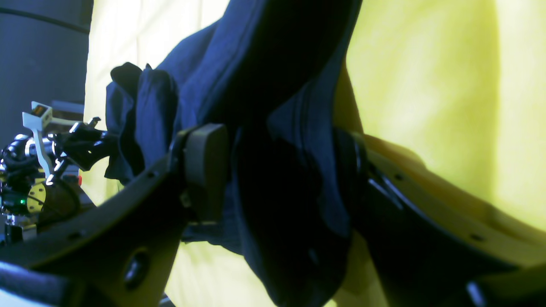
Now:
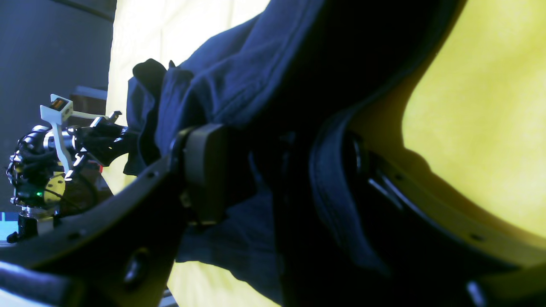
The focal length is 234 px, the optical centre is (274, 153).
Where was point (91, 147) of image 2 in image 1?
[71, 152]
